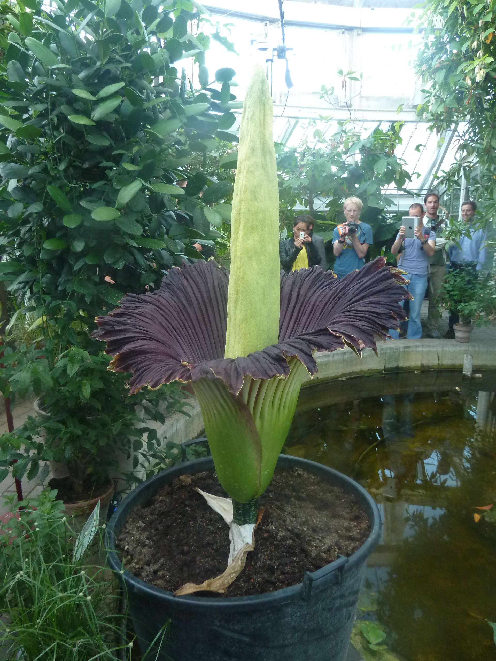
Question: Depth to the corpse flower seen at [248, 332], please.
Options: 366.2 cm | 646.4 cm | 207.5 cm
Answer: 207.5 cm

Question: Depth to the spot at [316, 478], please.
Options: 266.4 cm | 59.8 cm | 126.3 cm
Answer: 266.4 cm

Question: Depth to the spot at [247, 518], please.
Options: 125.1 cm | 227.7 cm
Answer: 227.7 cm

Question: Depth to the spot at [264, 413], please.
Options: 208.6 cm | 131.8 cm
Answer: 208.6 cm

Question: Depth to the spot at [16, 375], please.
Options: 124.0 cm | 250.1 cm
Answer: 250.1 cm

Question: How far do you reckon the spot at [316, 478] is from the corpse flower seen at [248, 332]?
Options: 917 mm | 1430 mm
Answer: 917 mm

